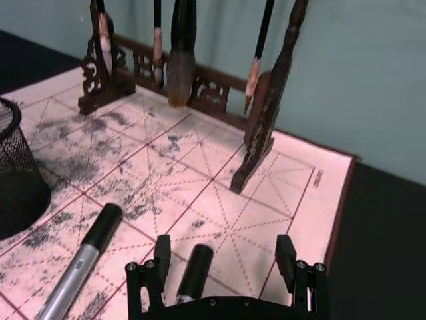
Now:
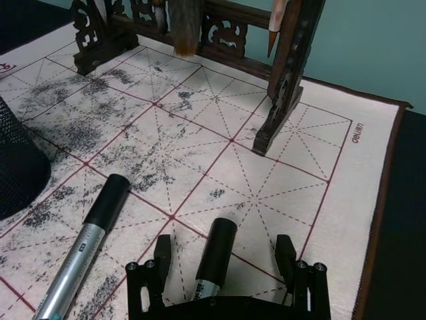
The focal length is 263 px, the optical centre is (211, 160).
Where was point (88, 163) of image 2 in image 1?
[85, 193]
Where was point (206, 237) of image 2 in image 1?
[187, 260]
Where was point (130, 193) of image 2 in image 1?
[122, 220]
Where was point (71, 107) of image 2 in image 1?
[72, 143]
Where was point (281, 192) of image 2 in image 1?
[253, 225]
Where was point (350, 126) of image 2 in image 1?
[312, 172]
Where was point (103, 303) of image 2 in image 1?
[93, 316]
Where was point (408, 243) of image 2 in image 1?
[354, 271]
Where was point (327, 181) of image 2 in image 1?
[291, 217]
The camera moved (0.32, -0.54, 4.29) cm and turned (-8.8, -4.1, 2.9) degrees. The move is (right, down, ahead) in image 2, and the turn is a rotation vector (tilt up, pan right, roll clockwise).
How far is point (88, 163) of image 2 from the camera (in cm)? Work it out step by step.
In image 1: (85, 193)
Lens distortion: small
Without the rotation = (85, 193) rotated by (8.8, 4.1, -2.9) degrees = (109, 158)
Disparity in x = 109 - 88 = 21 px
Pixels from centre = 109 - 211 = -102 px
Depth = (focal length * move right - pixels from centre * move ahead) / disparity = (263 * 0.32 - (-102) * 4.29) / 21 = (84.16 - (-437.58)) / 21 = 521.74 / 21 = 24.8 cm
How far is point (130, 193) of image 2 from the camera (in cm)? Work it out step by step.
In image 1: (122, 220)
Lens distortion: small
Without the rotation = (122, 220) rotated by (8.8, 4.1, -2.9) degrees = (146, 182)
Disparity in x = 146 - 130 = 16 px
Pixels from centre = 146 - 211 = -65 px
Depth = (focal length * move right - pixels from centre * move ahead) / disparity = (263 * 0.32 - (-65) * 4.29) / 16 = (84.16 - (-278.85)) / 16 = 363.01 / 16 = 22.7 cm
